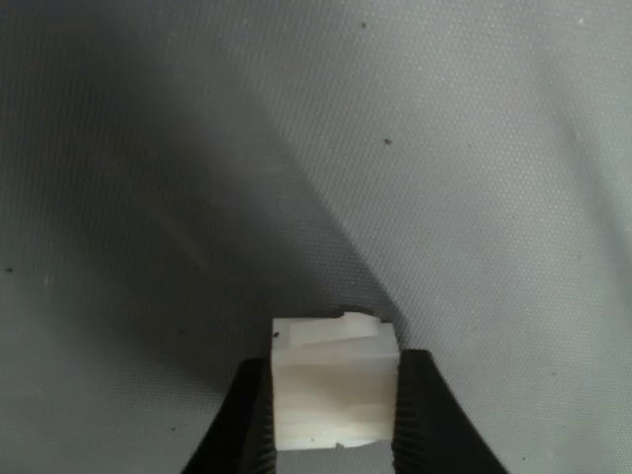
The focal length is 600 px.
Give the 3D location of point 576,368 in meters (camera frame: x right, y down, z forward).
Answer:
(0.050, 0.025, 0.118)

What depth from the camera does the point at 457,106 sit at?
0.095 m

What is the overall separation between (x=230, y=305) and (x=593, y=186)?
0.067 m

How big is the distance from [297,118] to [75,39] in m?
0.035

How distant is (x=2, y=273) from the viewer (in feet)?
0.343

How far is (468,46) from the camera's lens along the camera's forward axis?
0.091m

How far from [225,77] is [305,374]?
0.053 meters

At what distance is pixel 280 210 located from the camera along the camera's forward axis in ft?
0.338

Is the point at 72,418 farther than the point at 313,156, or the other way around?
the point at 72,418

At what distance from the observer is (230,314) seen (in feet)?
0.367

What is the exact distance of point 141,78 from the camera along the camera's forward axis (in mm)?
93

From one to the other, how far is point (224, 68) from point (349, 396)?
6.1cm

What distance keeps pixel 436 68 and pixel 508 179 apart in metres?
0.023

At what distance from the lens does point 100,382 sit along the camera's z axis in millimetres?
116

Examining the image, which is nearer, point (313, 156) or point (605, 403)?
point (313, 156)

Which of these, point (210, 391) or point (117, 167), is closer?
point (117, 167)

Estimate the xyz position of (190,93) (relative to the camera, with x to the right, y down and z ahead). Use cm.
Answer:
(-2.0, -2.3, 9.4)

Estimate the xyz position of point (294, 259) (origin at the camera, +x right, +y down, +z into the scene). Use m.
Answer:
(-0.004, 0.004, 0.107)

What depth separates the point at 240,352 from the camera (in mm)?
115

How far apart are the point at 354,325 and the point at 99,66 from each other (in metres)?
0.061

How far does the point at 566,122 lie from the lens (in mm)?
97
